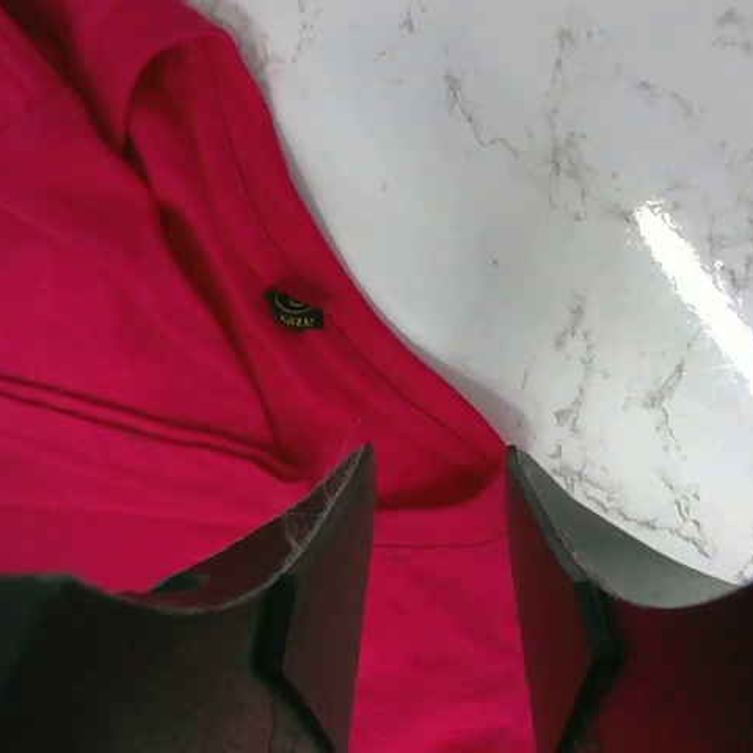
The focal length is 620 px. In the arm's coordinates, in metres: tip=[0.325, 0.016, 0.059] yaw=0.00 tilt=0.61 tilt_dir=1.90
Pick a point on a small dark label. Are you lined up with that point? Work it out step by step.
Small dark label: pixel (294, 314)
Spot straight below the gripper: (469, 406)
Gap right in the image ~ -0.052 m
Gap up in the image ~ 0.029 m
Image right, in the arm's axes = (cos(yaw), sin(yaw)) = (cos(0.00), sin(0.00)) = (1.000, 0.000)
Image up, in the arm's axes = (-sin(yaw), cos(yaw)) = (0.000, 1.000)
Move = gap right * image right + gap up * image up = -0.052 * (1.000, 0.000) + 0.029 * (0.000, 1.000) = (-0.052, 0.029) m
Goal = tip + move = (0.325, 0.016) + (-0.052, 0.029) = (0.273, 0.045) m
Distance to move = sqrt((-0.052)**2 + 0.029**2) = 0.060 m
Lined up (within 0.02 m)? 0.060 >= 0.02, so no
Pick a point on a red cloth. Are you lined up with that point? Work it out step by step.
Red cloth: pixel (137, 414)
Spot straight below the gripper: (469, 406)
Gap right in the image ~ -0.118 m
Gap up in the image ~ -0.010 m
Image right, in the arm's axes = (cos(yaw), sin(yaw)) = (cos(0.00), sin(0.00)) = (1.000, 0.000)
Image up, in the arm's axes = (-sin(yaw), cos(yaw)) = (0.000, 1.000)
Move = gap right * image right + gap up * image up = -0.118 * (1.000, 0.000) + (-0.010) * (0.000, 1.000) = (-0.118, -0.010) m
Goal = tip + move = (0.325, 0.016) + (-0.118, -0.010) = (0.207, 0.006) m
Distance to move = sqrt((-0.118)**2 + (-0.010)**2) = 0.118 m
Lined up (within 0.02 m)? 0.118 >= 0.02, so no
